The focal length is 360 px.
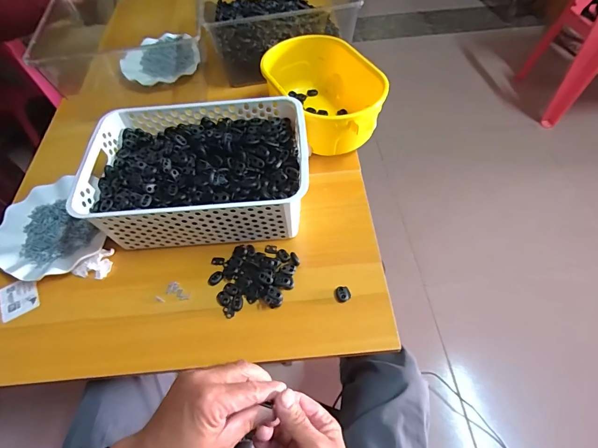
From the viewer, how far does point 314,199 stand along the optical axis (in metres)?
0.585

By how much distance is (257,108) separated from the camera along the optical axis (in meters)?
0.566

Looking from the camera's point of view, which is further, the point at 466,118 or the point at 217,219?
the point at 466,118

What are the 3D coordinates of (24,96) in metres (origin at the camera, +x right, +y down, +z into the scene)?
(-0.889, -0.412, 1.162)

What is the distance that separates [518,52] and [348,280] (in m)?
1.767

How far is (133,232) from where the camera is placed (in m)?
0.494

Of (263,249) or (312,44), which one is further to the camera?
(312,44)

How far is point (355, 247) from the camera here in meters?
0.526

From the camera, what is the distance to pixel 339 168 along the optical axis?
61.4 centimetres

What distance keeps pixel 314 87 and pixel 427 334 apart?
27.19 inches

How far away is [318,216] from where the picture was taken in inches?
22.27

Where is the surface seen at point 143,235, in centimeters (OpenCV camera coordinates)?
(-21.8, 1.6, 50.3)

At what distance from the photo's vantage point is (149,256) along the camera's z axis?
0.535 meters

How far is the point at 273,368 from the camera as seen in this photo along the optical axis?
2.862 feet

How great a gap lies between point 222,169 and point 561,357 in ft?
3.407

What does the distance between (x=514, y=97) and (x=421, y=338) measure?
3.585 feet

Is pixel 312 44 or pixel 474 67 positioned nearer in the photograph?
pixel 312 44

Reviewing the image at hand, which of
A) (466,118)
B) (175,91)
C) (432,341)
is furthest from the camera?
(466,118)

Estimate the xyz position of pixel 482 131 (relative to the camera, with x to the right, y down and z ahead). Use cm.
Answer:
(71.9, -36.4, 140.9)

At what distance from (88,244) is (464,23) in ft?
6.800

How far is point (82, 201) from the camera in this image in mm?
476

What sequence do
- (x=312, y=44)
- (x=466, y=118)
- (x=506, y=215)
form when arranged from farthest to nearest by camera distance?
(x=466, y=118)
(x=506, y=215)
(x=312, y=44)

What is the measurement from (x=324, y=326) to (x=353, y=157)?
0.301m
